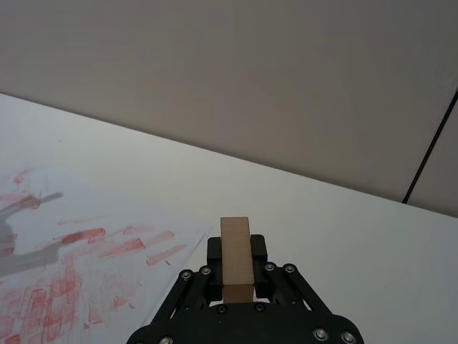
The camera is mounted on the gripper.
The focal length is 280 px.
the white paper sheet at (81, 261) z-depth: 27 cm
